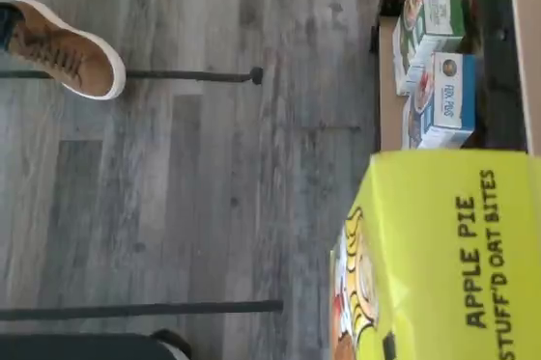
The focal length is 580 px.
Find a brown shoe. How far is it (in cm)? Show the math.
Location: (68, 49)
Endpoints: (46, 73), (73, 27)
Size in the image = sqrt((73 - 46)**2 + (73 - 27)**2) = 53 px
Actual size ~ 9.9 cm
Depth = focal length * actual size / size in the image = 580 * 9.9 / 53 = 108.3 cm
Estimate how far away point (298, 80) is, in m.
1.178
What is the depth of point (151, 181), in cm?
110.3
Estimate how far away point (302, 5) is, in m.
1.239
